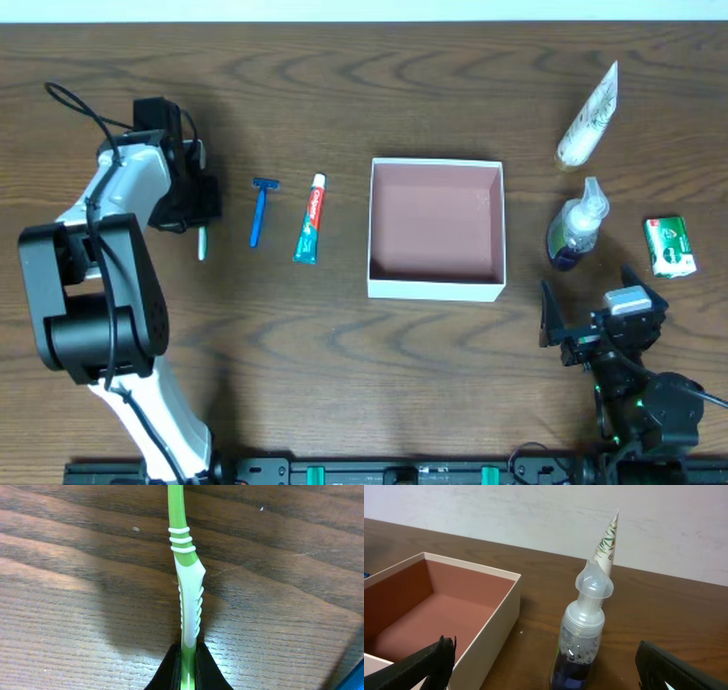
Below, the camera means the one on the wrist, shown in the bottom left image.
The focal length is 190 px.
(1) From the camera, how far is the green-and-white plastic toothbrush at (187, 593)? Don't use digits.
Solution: Seventy-eight millimetres.
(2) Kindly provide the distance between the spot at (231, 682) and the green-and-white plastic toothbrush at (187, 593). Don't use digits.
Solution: Sixty-three millimetres.
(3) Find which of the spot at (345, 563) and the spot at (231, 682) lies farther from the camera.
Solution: The spot at (231, 682).
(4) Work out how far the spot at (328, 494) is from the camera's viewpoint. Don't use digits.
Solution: Seventy-three millimetres.
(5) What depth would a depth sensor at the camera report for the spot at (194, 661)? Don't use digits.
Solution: Eighty-nine millimetres.
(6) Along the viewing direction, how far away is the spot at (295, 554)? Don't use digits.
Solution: Eighty-one millimetres.
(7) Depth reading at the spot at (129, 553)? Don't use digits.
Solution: Eighty millimetres.
